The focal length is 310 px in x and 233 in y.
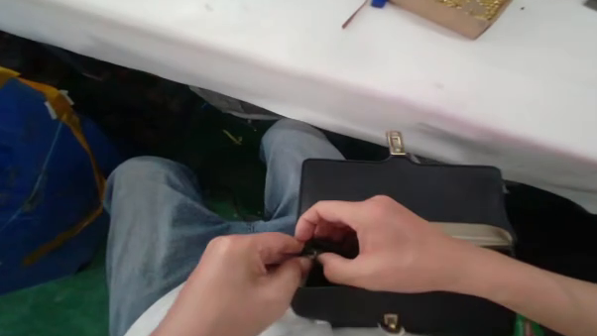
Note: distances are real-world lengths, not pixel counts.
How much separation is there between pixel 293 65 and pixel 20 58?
1.117 metres

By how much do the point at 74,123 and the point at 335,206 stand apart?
0.660 metres

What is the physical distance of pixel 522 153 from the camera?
398 millimetres

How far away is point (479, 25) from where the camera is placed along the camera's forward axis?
14.30 inches

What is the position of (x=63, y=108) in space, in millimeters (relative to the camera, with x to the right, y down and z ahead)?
(-472, -161, 615)

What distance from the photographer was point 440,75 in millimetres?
382

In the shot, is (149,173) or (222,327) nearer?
(222,327)

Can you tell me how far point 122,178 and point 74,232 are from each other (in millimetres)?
473

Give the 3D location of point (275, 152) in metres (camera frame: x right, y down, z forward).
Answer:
(-0.037, -0.035, 0.506)

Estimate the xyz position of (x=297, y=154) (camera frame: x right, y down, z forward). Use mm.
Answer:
(-1, -30, 490)

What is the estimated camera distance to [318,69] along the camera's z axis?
14.96 inches

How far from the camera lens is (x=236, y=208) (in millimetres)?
1075

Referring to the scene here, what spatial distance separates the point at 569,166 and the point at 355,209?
34.2 cm

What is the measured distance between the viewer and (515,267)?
9.55 inches

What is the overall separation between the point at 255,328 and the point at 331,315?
0.115 m

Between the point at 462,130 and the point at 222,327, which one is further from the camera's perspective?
the point at 462,130

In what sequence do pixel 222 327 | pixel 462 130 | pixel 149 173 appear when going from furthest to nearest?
pixel 149 173 > pixel 462 130 > pixel 222 327

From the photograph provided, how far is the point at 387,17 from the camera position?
0.397 m

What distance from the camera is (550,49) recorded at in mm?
396

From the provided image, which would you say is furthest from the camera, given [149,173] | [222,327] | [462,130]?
[149,173]

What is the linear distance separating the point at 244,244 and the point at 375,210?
4.45 inches

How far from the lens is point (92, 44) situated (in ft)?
1.607
